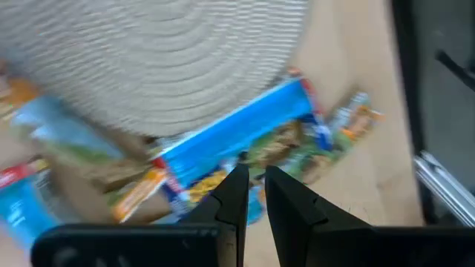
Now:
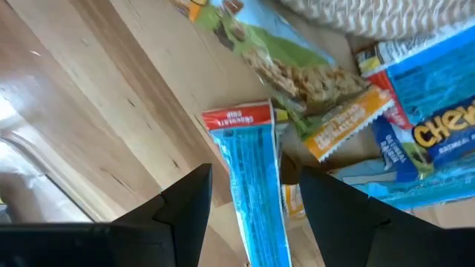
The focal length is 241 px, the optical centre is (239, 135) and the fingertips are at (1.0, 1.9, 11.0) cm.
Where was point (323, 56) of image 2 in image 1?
[112, 152]
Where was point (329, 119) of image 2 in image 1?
[127, 191]
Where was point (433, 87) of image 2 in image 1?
[191, 165]
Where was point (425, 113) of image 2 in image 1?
[187, 181]
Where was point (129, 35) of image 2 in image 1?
out of view
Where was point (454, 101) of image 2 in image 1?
[206, 171]
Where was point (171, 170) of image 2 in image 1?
out of view
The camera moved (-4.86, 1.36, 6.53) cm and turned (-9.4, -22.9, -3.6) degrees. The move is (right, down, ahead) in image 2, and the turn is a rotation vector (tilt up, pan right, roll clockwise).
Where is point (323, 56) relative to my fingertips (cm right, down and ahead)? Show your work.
Same point in image 1: (112, 152)
Lens distortion: small
With the camera's turn undone = (112, 152) rotated by (9.4, 22.9, 3.6) degrees = (219, 108)
Disparity in x = 219 - 323 = -104 px
Pixels from centre = 219 - 239 = -20 px
Depth = (focal length * move right - pixels from centre * move ahead) / disparity = (241 * (-4.86) - (-20) * 6.53) / (-104) = (-1171.26 - (-130.6)) / (-104) = -1040.66 / (-104) = 10.0 cm
Right of the camera = (x - centre x) * depth / focal length = (323 - 239) * 10.0 / 241 = 3.5 cm
Down from the camera = (y - centre y) * depth / focal length = (56 - 135) * 10.0 / 241 = -3.3 cm
From the fingertips = (right, down, depth) - fingertips = (3.5, -3.3, 10.0) - (1.0, 1.9, 11.0) = (2.5, -5.2, -1.0) cm
Is that point where the fingertips would close? no
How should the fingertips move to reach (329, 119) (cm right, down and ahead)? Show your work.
Same point in image 1: (127, 191)
Lens distortion: small
With the camera's turn undone = (127, 191) rotated by (9.4, 22.9, 3.6) degrees = (230, 143)
Disparity in x = 230 - 329 = -99 px
Pixels from centre = 230 - 239 = -9 px
Depth = (focal length * move right - pixels from centre * move ahead) / disparity = (241 * (-4.86) - (-9) * 6.53) / (-99) = (-1171.26 - (-58.77)) / (-99) = -1112.49 / (-99) = 11.2 cm
Right of the camera = (x - centre x) * depth / focal length = (329 - 239) * 11.2 / 241 = 4.2 cm
Down from the camera = (y - centre y) * depth / focal length = (119 - 135) * 11.2 / 241 = -0.7 cm
From the fingertips = (right, down, depth) - fingertips = (4.2, -0.7, 11.2) - (1.0, 1.9, 11.0) = (3.2, -2.6, 0.2) cm
Is that point where the fingertips would close? no
